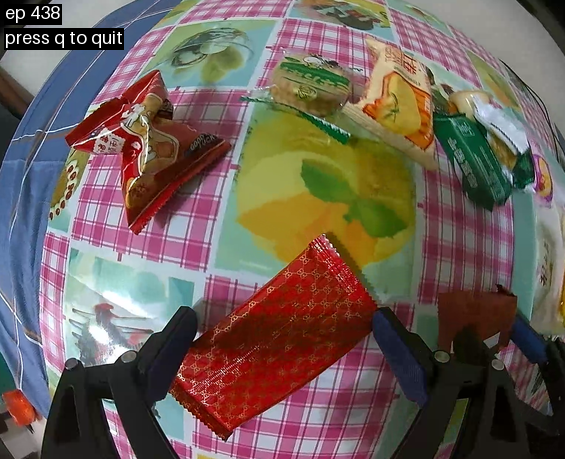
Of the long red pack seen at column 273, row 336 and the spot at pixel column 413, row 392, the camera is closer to the spot at pixel column 413, row 392.
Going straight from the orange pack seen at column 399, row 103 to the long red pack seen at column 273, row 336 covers 14.1 centimeters.
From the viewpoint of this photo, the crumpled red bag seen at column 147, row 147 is 8.8 centimeters away.
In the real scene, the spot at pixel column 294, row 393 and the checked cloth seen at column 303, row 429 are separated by 2.8 centimeters, point to point.
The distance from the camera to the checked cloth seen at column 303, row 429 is 9.4 centimeters.
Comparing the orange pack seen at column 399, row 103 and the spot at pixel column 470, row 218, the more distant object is the spot at pixel column 470, row 218.
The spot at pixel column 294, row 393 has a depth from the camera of 10.1 centimeters.
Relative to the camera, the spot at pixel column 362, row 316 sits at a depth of 10.7 centimeters.
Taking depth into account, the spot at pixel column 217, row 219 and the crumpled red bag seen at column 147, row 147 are 5.3 centimeters apart.
